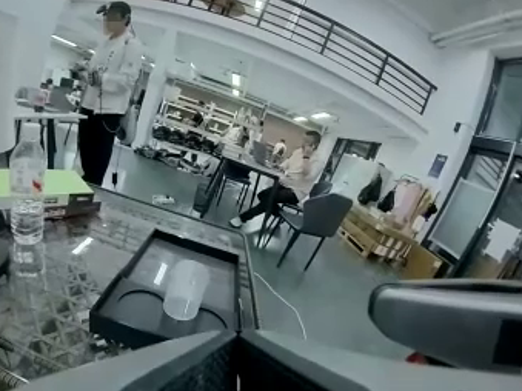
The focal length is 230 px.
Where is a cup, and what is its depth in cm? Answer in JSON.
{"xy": [190, 276], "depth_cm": 35.2}
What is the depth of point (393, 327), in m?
0.09
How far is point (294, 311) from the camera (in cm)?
156.4
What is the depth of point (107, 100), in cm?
151.8
